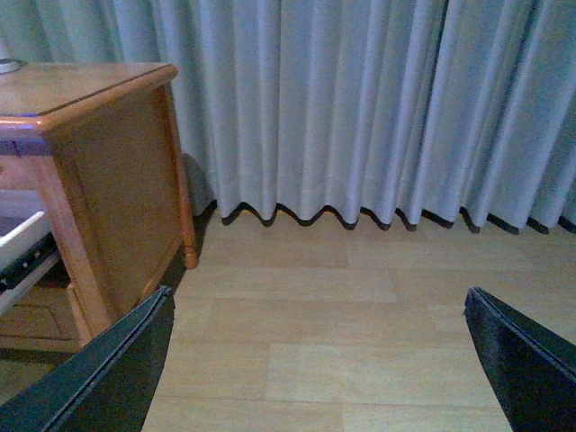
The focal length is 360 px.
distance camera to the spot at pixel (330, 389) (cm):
67.0
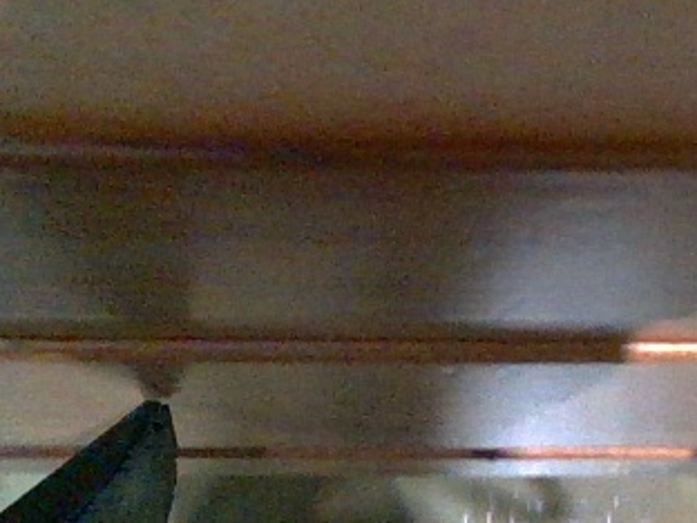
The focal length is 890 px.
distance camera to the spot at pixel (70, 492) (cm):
8.6
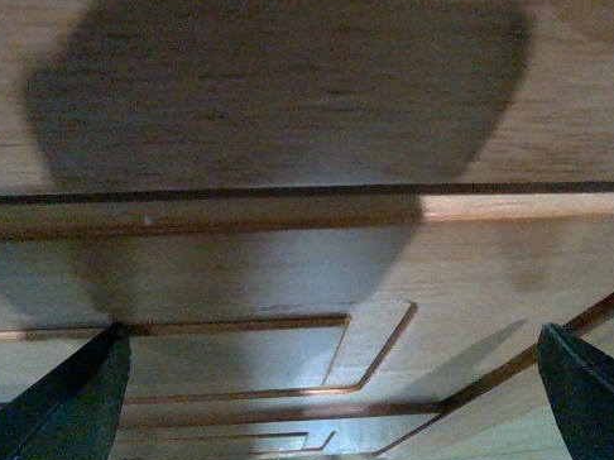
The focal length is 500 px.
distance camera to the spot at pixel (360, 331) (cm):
10.8
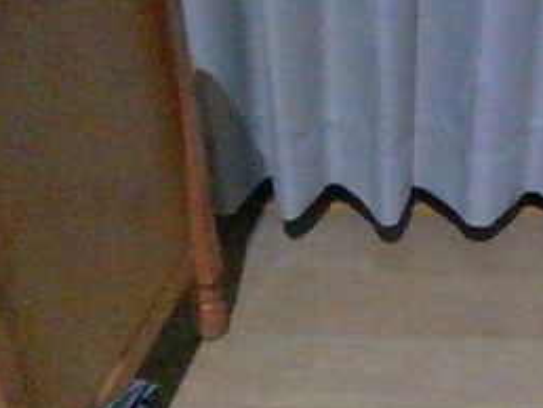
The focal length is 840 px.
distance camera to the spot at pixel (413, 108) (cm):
104.0
